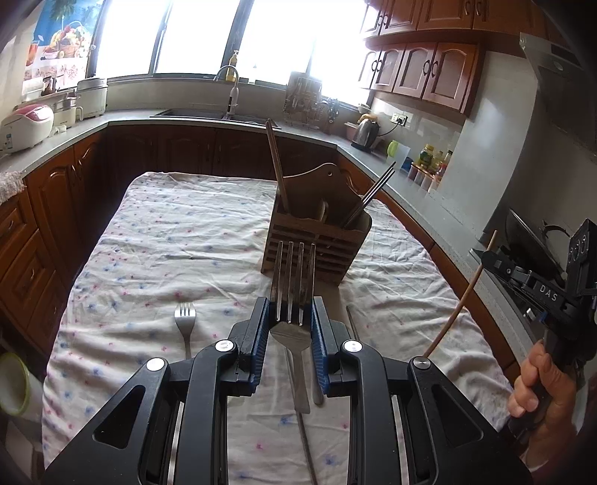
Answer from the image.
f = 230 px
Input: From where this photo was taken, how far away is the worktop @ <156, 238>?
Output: About 37.2 cm from the camera.
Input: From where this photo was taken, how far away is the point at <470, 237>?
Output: About 69.0 cm from the camera.
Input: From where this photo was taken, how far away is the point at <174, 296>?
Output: About 29.4 cm from the camera.
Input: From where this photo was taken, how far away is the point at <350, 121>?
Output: About 167.3 cm from the camera.
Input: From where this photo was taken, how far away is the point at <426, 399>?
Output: About 4.5 cm from the camera.
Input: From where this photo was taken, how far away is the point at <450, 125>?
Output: About 99.8 cm from the camera.
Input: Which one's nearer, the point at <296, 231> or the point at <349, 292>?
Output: The point at <296, 231> sits closer.
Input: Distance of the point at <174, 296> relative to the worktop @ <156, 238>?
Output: Close to 13.7 cm.
